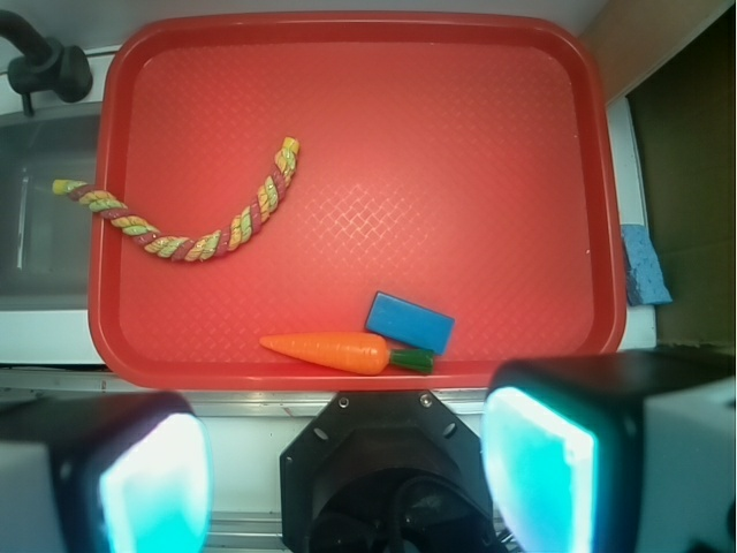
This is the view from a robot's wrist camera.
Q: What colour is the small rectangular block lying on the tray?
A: Blue
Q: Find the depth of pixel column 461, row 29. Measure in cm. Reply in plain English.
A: Approximately 30.8 centimeters.
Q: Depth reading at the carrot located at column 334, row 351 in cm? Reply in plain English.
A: That's 27.2 centimeters.
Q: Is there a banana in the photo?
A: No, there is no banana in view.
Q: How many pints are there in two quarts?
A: Four pints
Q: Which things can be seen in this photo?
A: There is a red tray with a twisted multicoloured rope, an orange carrot and a blue block, plus a grey sink, a black tap, a blue sponge and parts of the gripper.
